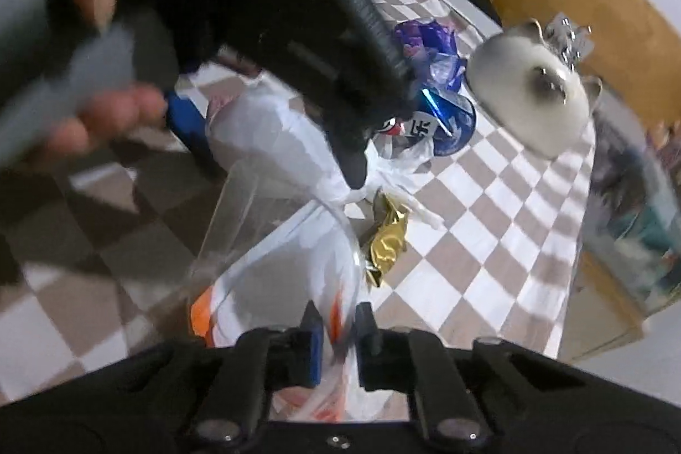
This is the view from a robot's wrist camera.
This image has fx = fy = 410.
**Question:** The length of the gold foil wrapper is what (cm)?
**Answer:** 5.5

